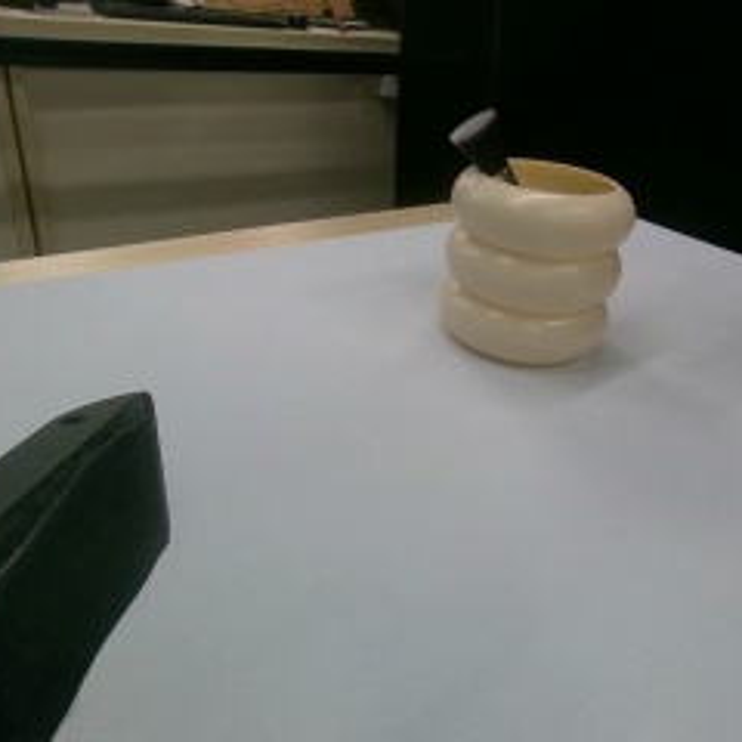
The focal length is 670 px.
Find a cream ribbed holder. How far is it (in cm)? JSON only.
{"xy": [539, 236], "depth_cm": 34.0}
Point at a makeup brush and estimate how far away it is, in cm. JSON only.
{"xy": [474, 137], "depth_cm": 34.9}
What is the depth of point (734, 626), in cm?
23.1
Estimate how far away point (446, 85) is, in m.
1.413
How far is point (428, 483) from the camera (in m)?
0.281
